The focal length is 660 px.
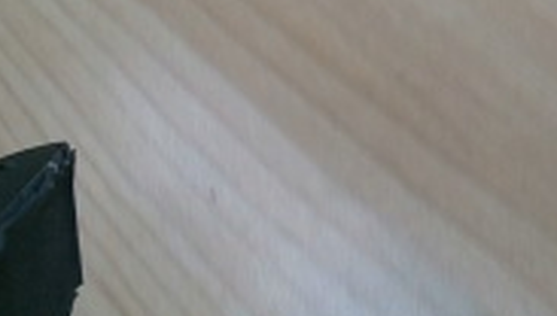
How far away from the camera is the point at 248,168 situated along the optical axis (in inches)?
6.08

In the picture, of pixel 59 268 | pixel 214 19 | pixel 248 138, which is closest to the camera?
pixel 59 268

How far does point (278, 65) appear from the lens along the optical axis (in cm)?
17.0

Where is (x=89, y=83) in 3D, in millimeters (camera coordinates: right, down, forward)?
(-49, -19, 171)

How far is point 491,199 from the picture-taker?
0.481 ft

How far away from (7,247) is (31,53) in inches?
4.60

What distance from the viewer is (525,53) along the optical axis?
0.551 feet

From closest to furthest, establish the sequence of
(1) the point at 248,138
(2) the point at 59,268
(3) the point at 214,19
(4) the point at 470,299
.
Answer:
1. (2) the point at 59,268
2. (4) the point at 470,299
3. (1) the point at 248,138
4. (3) the point at 214,19

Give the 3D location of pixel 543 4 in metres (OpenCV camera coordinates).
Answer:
(0.071, -0.041, 0.176)

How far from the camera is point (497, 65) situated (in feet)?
0.544

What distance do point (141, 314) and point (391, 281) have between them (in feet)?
0.171

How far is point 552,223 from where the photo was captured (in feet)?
0.467

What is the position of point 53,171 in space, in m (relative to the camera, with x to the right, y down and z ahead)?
(-0.030, 0.002, 0.088)

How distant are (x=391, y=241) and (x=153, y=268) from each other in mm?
51

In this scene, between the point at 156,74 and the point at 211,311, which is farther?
the point at 156,74

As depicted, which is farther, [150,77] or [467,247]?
[150,77]

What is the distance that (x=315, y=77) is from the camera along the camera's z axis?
0.168m

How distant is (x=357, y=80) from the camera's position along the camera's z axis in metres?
0.166

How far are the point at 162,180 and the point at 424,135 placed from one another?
0.062 m

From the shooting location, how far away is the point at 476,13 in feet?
0.577

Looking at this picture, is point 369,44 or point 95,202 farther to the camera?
point 369,44

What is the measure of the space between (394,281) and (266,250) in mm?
28
